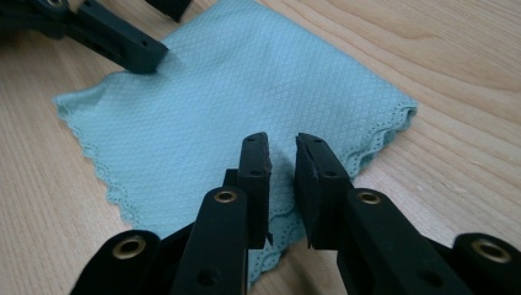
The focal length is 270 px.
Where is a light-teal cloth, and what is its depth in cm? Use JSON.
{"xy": [250, 78], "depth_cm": 12.9}
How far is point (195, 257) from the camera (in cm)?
4.9
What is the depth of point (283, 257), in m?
0.100
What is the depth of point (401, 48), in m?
0.143
